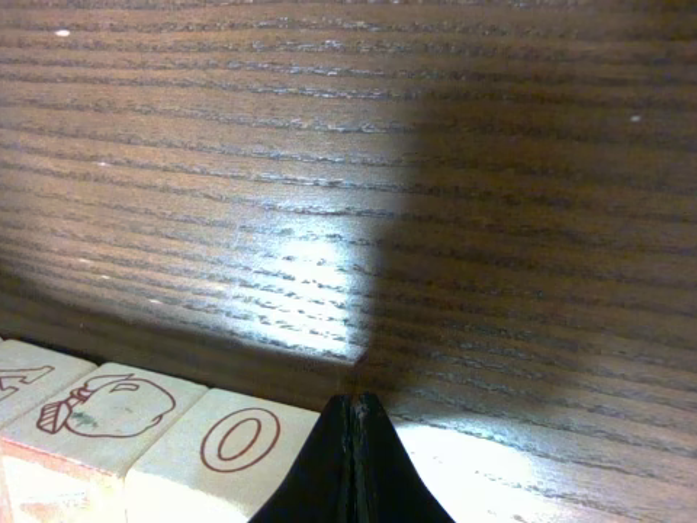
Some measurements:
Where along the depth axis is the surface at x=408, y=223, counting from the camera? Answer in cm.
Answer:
8.7
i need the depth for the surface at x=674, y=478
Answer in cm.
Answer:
8.7
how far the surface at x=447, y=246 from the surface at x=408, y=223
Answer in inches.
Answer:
0.3
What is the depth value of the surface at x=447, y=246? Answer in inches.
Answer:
3.4
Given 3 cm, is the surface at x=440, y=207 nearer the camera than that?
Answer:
No
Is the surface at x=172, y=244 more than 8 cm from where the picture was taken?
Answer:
Yes
